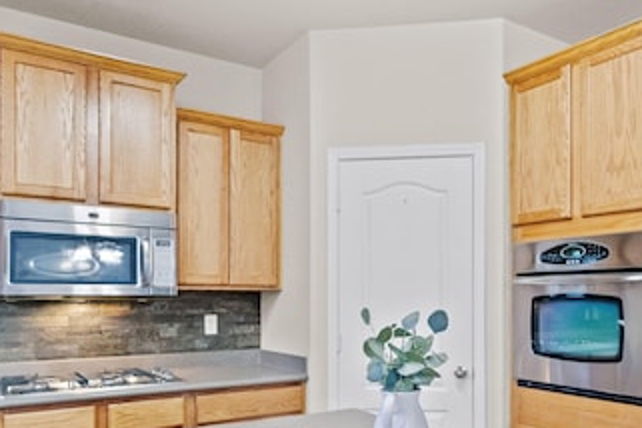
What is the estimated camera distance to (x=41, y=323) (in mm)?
3367

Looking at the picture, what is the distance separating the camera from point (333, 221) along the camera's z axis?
338cm

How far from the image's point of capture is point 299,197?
3.58 meters

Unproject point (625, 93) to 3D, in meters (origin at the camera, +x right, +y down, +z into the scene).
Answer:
(1.25, -0.50, 2.55)

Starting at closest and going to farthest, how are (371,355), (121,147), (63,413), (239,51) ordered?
(371,355) < (63,413) < (121,147) < (239,51)

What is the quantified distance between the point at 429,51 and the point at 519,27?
1.56ft

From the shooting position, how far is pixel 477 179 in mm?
3139

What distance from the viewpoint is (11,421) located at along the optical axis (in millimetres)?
2686

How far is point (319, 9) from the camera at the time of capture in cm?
330

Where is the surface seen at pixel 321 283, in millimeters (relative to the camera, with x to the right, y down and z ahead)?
(10, 373, 3389)

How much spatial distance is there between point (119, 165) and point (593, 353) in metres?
2.38

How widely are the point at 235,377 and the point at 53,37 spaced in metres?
1.96

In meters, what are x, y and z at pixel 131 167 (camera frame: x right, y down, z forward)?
(-0.91, -0.21, 3.32)

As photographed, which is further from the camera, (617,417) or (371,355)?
(617,417)

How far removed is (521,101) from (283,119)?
1.40 meters

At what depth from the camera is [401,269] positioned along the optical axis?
325 cm

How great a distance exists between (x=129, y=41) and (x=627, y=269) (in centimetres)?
288

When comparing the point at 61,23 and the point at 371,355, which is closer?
the point at 371,355

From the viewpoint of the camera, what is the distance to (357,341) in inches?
129

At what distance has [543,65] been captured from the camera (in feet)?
9.63

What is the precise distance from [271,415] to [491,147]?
1.77 metres

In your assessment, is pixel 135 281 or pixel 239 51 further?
pixel 239 51

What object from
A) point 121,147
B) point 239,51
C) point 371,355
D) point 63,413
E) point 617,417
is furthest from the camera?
point 239,51
